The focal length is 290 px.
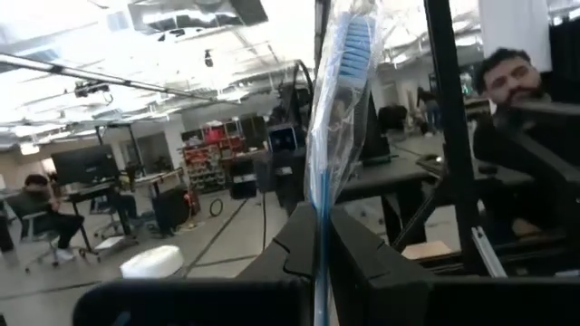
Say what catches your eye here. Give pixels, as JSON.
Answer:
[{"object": "clear wrapper", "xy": [334, 108]}]

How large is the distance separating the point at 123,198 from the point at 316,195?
4.510m

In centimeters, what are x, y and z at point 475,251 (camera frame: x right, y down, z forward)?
(38.9, 18.2, 61.9)

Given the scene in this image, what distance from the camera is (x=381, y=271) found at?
60 millimetres

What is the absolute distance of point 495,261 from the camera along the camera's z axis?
1.888 feet

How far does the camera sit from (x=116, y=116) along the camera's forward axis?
14.870ft

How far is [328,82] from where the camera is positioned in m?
0.108

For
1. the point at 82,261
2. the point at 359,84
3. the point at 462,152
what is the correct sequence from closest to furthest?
the point at 359,84 < the point at 462,152 < the point at 82,261

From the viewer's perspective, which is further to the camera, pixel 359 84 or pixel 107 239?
pixel 107 239

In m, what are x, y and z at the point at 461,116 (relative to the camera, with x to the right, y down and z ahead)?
(0.334, -0.098, 0.575)

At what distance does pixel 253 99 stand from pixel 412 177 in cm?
389.5

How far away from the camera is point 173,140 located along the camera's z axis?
459.5 cm

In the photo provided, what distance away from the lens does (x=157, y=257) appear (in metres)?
0.557

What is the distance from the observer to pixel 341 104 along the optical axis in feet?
0.352

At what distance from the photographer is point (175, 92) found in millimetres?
4517

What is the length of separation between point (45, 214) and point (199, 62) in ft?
9.274

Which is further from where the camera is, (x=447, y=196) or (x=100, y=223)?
(x=100, y=223)

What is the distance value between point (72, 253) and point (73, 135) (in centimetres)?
182.5
